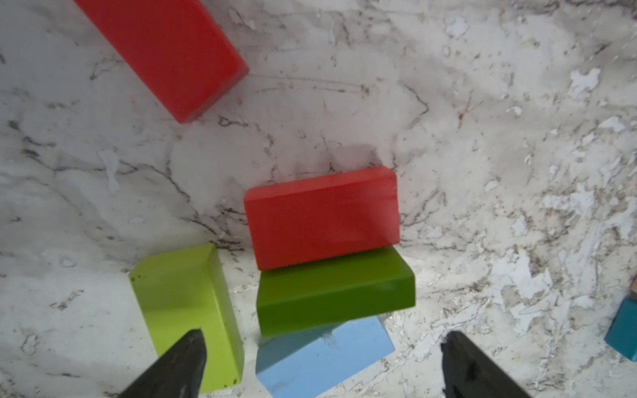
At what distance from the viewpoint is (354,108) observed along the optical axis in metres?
0.115

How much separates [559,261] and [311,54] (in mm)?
166

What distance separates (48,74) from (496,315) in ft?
0.760

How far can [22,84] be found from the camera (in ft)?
0.321

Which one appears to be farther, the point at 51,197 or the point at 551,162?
the point at 551,162

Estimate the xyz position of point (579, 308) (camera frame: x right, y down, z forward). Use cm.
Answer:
(15.4, 6.0, 16.2)

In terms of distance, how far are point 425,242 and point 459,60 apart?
0.260ft

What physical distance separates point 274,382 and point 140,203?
9.6 cm

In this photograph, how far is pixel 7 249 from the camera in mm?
114

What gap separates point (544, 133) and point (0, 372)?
0.274m

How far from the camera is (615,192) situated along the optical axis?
0.142 m

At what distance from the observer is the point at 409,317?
14.9 cm

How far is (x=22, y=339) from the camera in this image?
126 mm

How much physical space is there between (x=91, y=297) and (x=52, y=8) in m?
0.108

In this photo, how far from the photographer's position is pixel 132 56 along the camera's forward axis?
3.38 inches

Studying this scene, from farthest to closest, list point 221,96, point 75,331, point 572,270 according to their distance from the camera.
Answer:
1. point 572,270
2. point 75,331
3. point 221,96

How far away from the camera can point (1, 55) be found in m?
0.094

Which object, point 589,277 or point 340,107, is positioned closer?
point 340,107

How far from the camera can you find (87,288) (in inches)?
4.84

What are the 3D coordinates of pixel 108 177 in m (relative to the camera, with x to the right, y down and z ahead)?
(-0.085, -0.008, 0.111)

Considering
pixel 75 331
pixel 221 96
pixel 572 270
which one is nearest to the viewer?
pixel 221 96

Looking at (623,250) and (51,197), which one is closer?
(51,197)

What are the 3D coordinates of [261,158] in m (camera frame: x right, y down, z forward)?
(-0.024, -0.016, 0.116)
